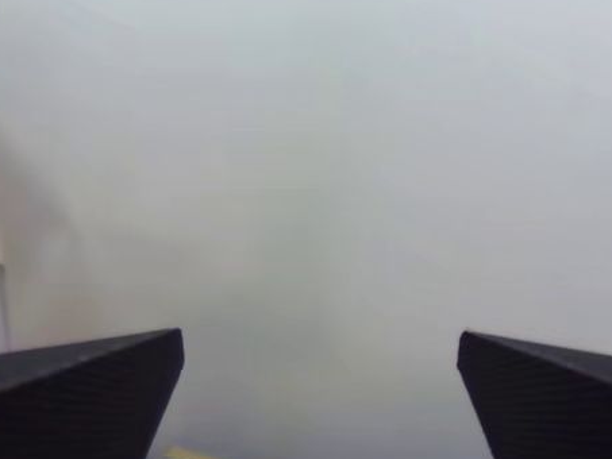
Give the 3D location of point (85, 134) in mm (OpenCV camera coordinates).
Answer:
(-286, -123, 549)

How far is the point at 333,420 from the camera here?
60.7cm

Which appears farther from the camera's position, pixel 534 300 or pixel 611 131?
pixel 534 300

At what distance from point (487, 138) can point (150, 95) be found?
0.390m

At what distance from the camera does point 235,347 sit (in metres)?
0.595

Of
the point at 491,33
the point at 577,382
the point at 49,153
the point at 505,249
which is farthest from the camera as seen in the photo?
the point at 49,153

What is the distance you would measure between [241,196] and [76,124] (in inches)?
9.72

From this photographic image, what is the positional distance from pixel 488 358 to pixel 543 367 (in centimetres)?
2.1

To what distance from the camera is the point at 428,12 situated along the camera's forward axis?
447 mm

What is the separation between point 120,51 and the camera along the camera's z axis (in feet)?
1.682

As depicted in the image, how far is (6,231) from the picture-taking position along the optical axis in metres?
0.618

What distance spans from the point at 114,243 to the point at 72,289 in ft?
0.382

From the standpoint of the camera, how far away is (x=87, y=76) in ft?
1.733

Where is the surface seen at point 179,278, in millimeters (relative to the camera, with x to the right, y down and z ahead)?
(-162, 63, 578)

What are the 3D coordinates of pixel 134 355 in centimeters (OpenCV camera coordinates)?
(-3.3, 2.4, 8.3)

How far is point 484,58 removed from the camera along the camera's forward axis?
45.0 centimetres

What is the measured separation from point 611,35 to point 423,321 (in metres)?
0.411

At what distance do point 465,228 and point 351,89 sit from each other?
19.9 cm

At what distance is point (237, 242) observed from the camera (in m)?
0.551

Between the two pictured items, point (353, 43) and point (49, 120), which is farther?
point (49, 120)

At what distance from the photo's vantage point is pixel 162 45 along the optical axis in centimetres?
50.3

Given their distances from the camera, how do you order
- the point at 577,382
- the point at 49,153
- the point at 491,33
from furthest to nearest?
the point at 49,153 > the point at 491,33 > the point at 577,382

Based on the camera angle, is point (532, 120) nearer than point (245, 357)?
Yes
